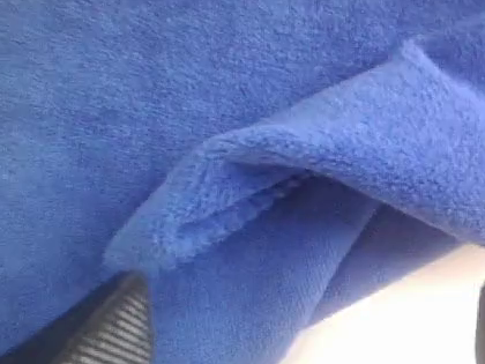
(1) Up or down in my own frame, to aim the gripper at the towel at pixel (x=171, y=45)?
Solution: It's up.
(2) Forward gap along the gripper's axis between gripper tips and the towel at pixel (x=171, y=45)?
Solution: Roughly 6.9 centimetres.
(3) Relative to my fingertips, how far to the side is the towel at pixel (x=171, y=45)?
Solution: I'd say 4.0 centimetres to the left.
